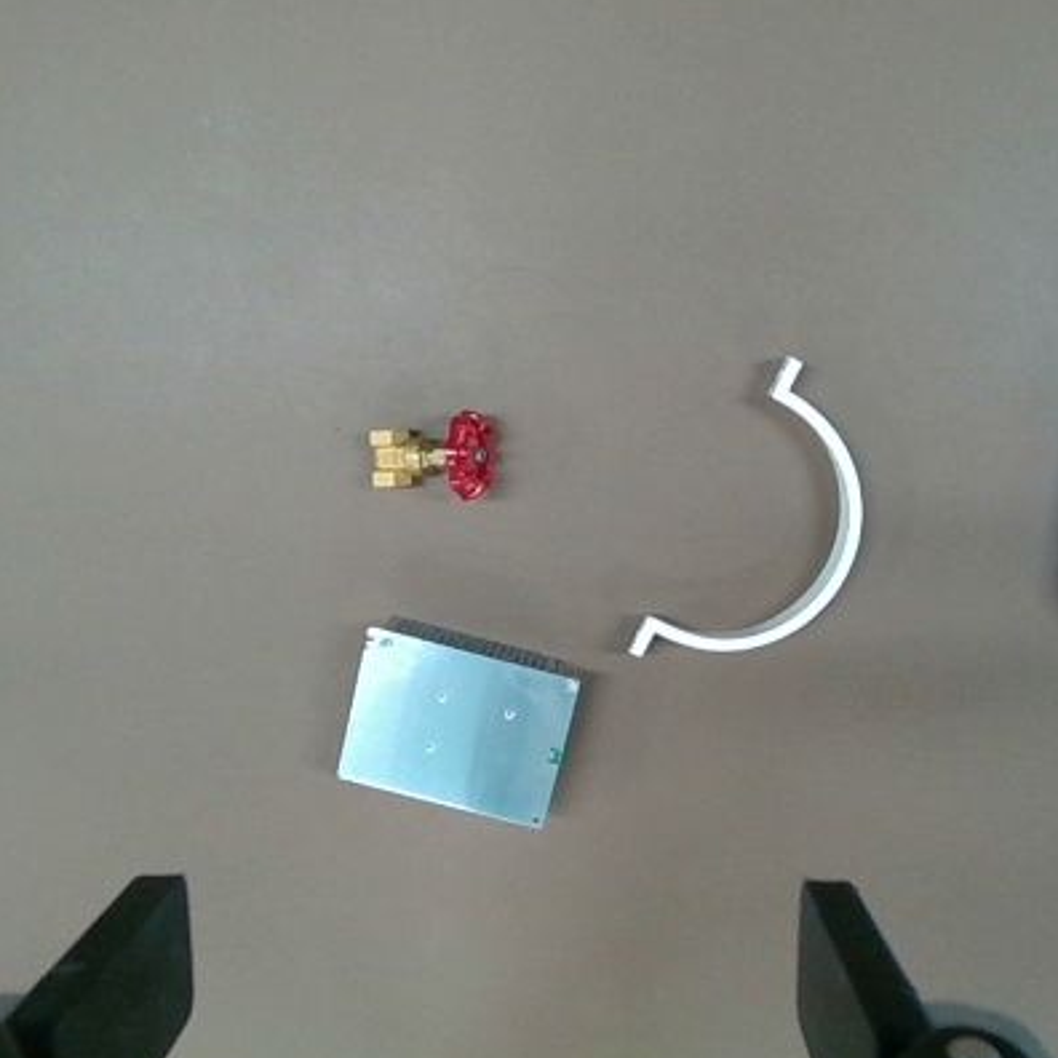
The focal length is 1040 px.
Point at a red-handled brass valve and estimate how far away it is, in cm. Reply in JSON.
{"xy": [404, 455], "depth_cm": 61.2}
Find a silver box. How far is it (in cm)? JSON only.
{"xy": [458, 720], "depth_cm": 62.1}
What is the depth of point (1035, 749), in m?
0.64
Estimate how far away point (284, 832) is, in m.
0.68
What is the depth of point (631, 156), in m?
0.60
